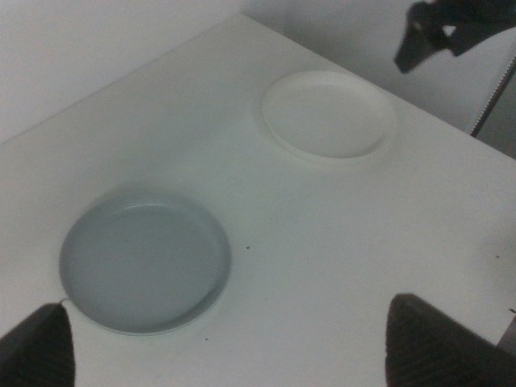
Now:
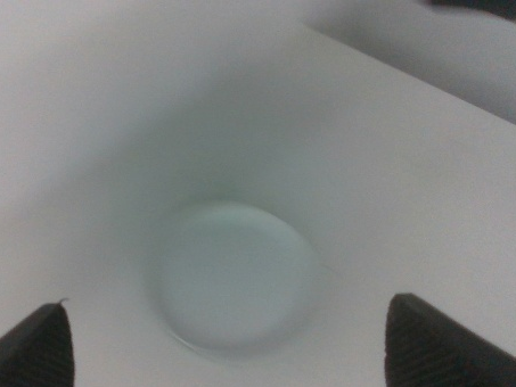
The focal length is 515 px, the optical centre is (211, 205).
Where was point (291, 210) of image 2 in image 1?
[215, 193]
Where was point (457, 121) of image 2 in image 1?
[374, 108]
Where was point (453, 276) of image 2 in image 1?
[366, 256]
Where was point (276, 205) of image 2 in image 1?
[200, 189]
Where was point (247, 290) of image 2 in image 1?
[170, 274]
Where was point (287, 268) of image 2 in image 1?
[210, 251]
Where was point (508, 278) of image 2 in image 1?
[415, 258]
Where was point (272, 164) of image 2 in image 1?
[198, 148]
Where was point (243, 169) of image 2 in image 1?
[169, 152]
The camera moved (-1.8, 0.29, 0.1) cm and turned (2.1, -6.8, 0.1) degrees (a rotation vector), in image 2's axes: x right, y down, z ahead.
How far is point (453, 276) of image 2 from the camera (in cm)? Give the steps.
In image 1: (366, 256)
Lens distortion: small
With the camera's turn undone = (366, 256) rotated by (-2.1, 6.8, -0.1) degrees = (436, 278)
Shift in x = 436 - 453 = -17 px
Pixels from centre = 436 - 211 = 225 px
Depth = (focal length * move right - pixels from centre * move ahead) / shift = (515 * (-1.8) - 225 * 0.1) / (-17) = (-927 - 22.5) / (-17) = -949.5 / (-17) = 55.9 cm
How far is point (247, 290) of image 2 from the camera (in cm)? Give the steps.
In image 1: (170, 274)
Lens distortion: small
With the camera's turn undone = (170, 274) rotated by (-2.1, 6.8, -0.1) degrees = (231, 293)
Shift in x = 231 - 247 = -16 px
Pixels from centre = 231 - 211 = 20 px
Depth = (focal length * move right - pixels from centre * move ahead) / shift = (515 * (-1.8) - 20 * 0.1) / (-16) = (-927 - 2) / (-16) = -929 / (-16) = 58.1 cm
